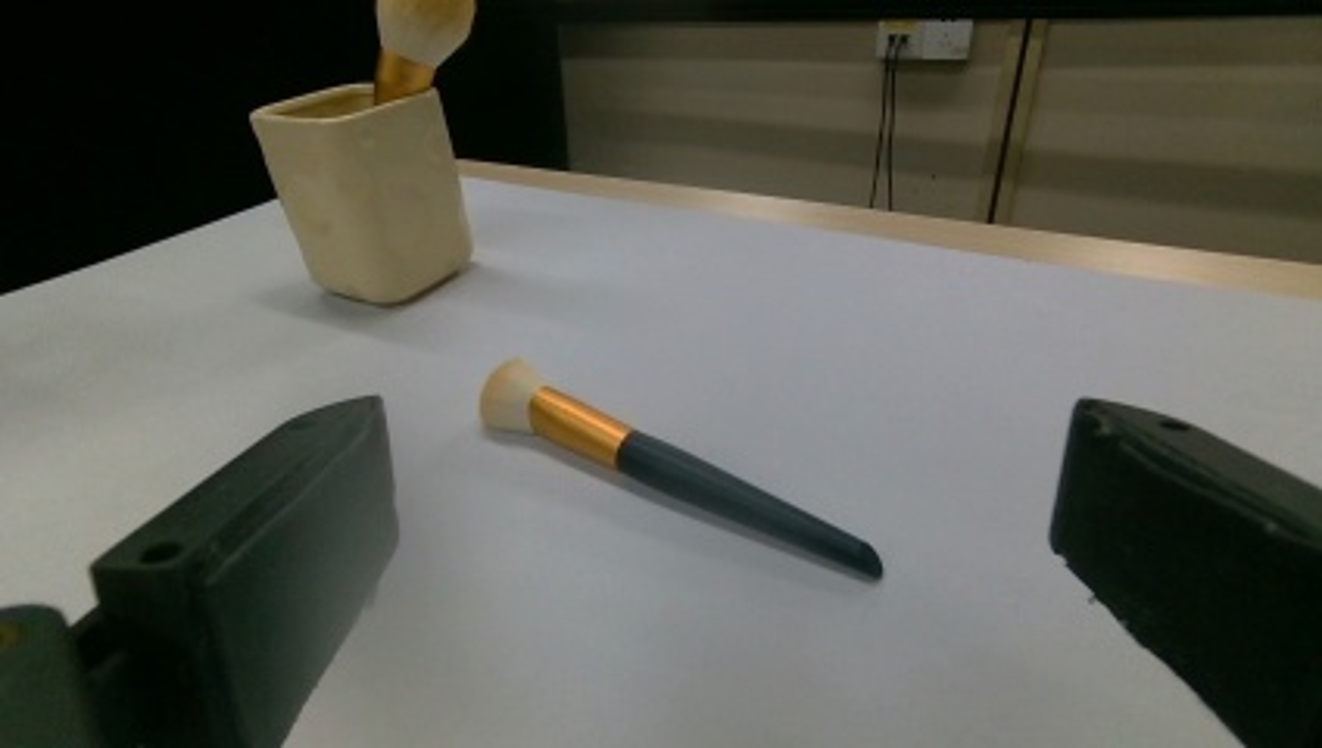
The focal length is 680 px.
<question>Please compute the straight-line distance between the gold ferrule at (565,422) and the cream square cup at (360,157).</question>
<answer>192 millimetres</answer>
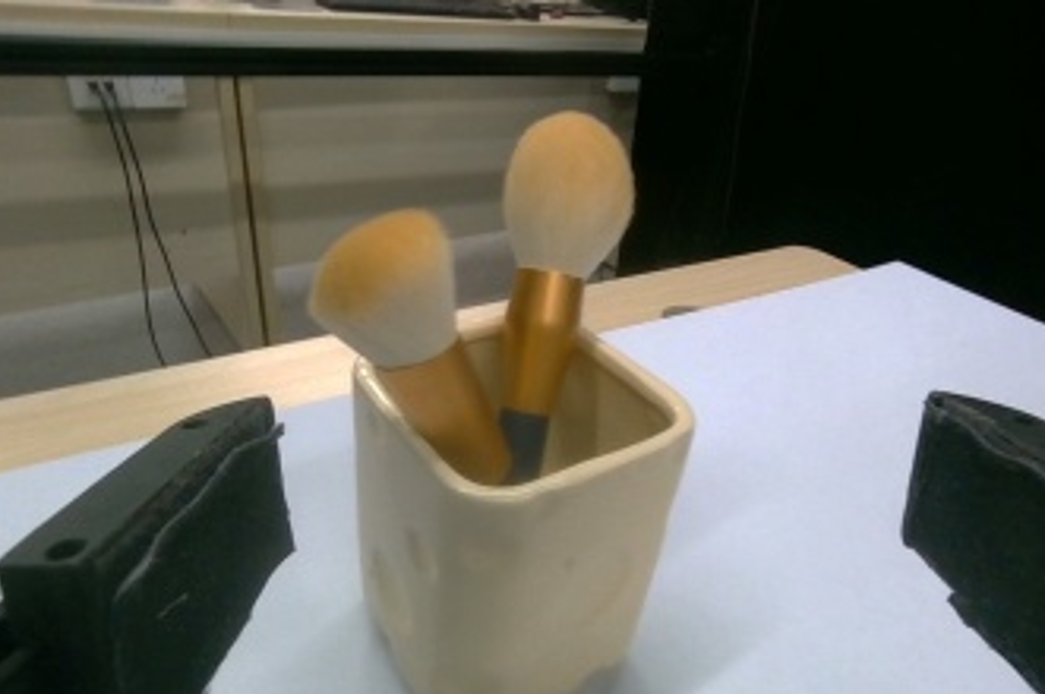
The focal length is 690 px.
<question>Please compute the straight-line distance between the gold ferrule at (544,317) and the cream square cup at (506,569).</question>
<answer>80 millimetres</answer>
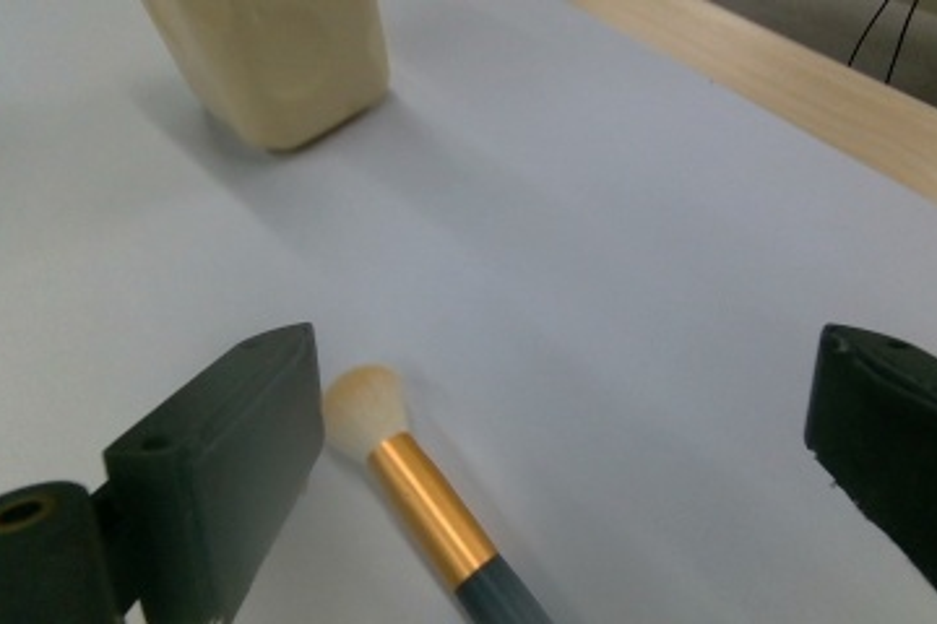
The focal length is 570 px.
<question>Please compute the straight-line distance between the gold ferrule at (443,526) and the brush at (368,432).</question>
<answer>36 millimetres</answer>
